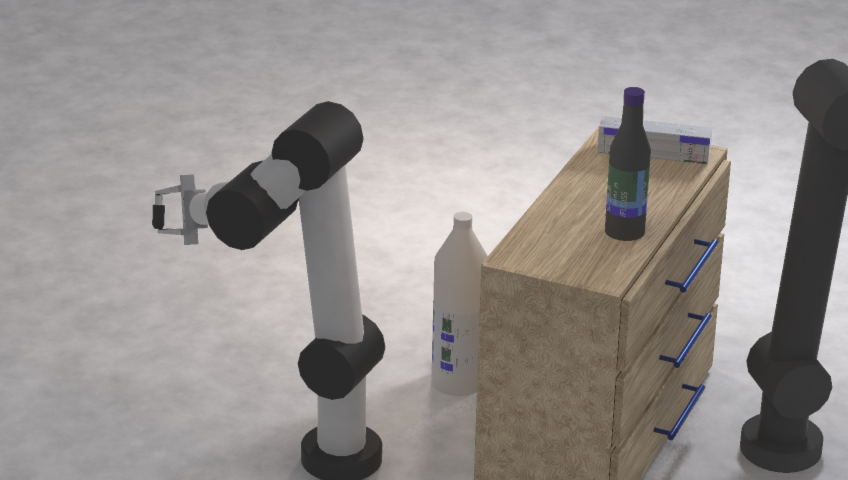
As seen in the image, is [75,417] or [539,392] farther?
[75,417]

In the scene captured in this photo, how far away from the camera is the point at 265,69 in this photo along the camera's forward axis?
500.0cm

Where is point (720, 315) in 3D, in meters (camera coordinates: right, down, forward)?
(0.514, 0.131, 4.163)

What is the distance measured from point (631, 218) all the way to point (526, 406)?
31.9 centimetres

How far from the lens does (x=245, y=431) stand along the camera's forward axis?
3.821m

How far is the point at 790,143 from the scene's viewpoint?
4746mm

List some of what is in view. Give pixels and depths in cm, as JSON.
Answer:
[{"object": "box", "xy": [664, 140], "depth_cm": 376.7}, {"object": "plug", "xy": [158, 213], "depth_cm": 368.5}]

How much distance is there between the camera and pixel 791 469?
12.273ft

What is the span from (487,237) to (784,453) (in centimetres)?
86.2

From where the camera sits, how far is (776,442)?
3.751 metres

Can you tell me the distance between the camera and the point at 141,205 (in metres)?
4.472

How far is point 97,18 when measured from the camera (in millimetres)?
5210

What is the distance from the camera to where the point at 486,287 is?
3.493 m

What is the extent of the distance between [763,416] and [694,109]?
4.077ft

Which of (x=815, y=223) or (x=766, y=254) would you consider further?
(x=766, y=254)

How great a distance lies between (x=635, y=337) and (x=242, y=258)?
1.035 metres

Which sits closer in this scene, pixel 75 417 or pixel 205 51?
pixel 75 417

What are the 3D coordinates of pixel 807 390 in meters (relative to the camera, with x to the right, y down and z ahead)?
(0.589, 0.231, 3.687)
